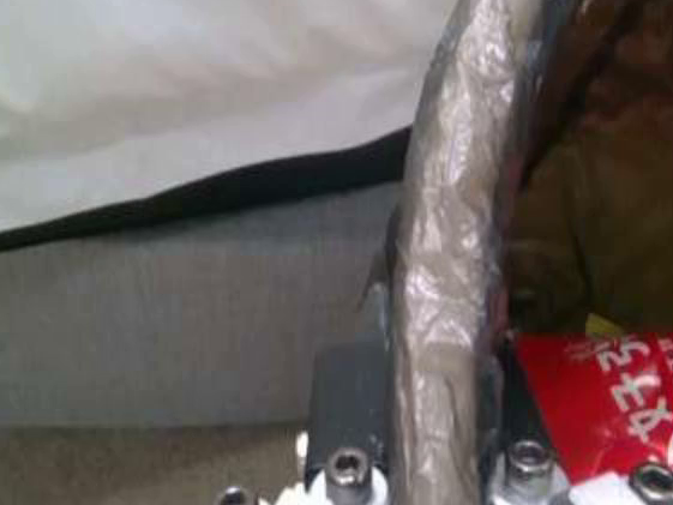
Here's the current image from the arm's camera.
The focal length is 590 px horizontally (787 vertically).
camera to the point at (175, 422) distance pls
Use centimetres. Round it.
~49 cm
If you measured from the camera, would the point at (317, 97) or the point at (192, 206) be closer?
The point at (317, 97)
Tell me if the point at (503, 484) is beyond 4 cm from the camera. (yes/no)
Yes
